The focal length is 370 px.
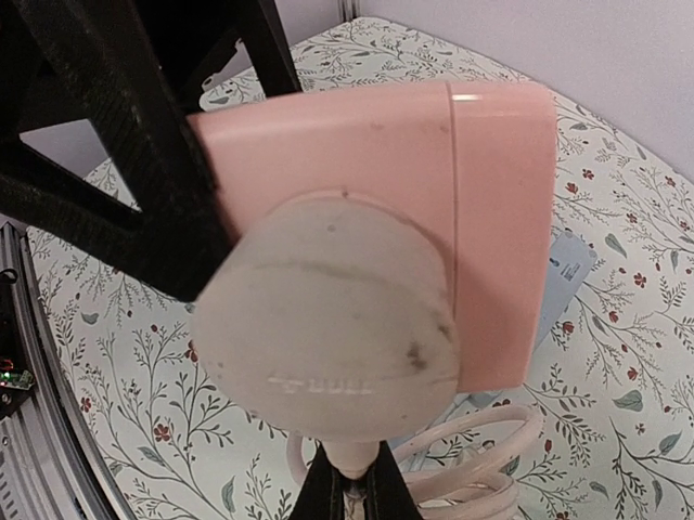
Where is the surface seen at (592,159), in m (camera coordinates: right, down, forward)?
(0.300, -0.121, 0.377)

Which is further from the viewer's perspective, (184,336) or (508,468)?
(184,336)

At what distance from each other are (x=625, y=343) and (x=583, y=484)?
0.13 meters

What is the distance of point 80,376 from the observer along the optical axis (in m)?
0.28

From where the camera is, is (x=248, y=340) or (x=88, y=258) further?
(x=88, y=258)

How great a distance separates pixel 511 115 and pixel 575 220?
1.159ft

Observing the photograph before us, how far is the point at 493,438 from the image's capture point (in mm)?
238

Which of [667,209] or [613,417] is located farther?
[667,209]

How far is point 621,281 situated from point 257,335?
37.0 centimetres

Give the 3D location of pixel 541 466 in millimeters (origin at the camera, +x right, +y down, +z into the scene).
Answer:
(144, 156, 221)

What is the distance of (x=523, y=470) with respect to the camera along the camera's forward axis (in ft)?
0.73

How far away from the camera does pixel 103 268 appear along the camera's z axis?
0.34 meters

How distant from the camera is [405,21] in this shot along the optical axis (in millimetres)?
576

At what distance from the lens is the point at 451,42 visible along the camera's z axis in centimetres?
53.8

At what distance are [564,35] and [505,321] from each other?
1.727 feet

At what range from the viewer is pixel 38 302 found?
329 mm

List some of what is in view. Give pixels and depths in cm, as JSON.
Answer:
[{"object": "plug", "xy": [336, 314], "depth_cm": 4.7}]

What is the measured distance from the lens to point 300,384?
0.05 metres
